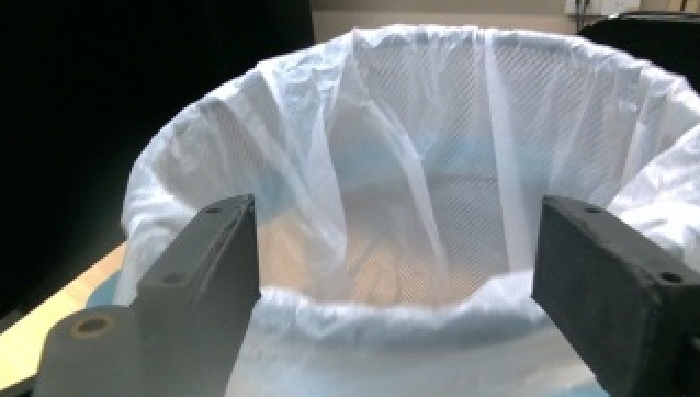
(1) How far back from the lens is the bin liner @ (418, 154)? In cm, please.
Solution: 32.2 centimetres
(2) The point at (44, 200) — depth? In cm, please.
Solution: 130.2 centimetres
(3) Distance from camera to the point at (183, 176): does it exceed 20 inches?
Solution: no
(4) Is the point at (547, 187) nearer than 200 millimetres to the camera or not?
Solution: no
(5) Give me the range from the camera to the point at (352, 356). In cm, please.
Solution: 12.0 centimetres
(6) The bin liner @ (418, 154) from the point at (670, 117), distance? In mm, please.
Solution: 157 millimetres
